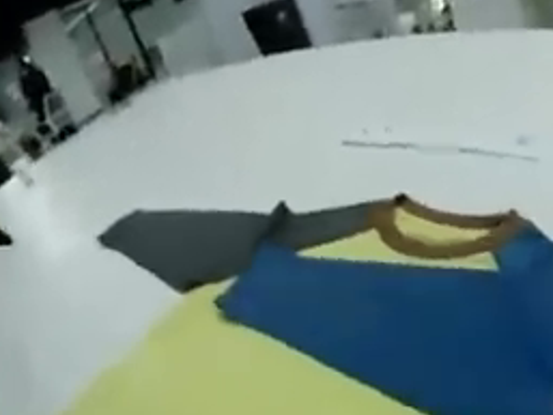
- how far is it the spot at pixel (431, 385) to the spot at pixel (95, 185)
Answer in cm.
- It's about 90 centimeters.
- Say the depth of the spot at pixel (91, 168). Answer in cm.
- 116 centimeters from the camera.
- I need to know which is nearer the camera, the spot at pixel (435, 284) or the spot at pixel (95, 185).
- That's the spot at pixel (435, 284).
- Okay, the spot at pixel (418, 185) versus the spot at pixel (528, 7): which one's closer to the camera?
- It's the spot at pixel (418, 185).
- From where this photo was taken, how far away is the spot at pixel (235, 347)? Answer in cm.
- 36 centimeters from the camera.
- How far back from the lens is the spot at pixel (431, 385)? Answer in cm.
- Looks like 26 centimeters.
